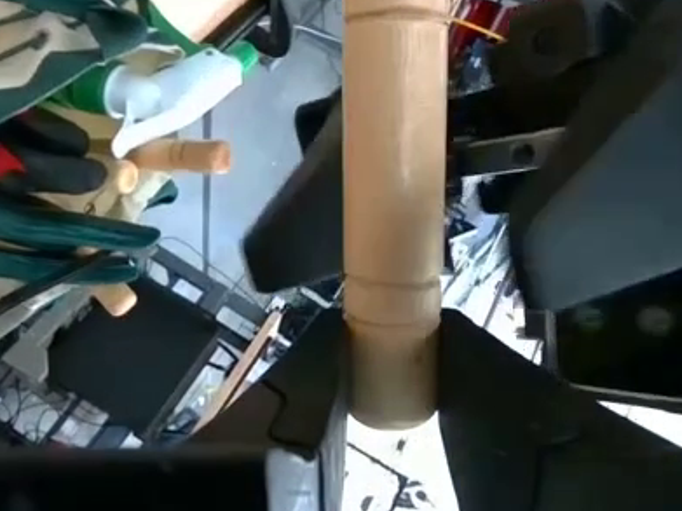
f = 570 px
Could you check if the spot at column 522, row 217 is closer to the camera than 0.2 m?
yes
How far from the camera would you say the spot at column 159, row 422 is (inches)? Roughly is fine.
90 in
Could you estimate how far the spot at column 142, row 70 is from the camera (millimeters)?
271 mm
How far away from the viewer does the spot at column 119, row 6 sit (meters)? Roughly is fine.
0.23 m
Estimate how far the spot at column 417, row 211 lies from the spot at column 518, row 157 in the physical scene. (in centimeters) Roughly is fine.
7 cm
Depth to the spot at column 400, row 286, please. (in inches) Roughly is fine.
4 in
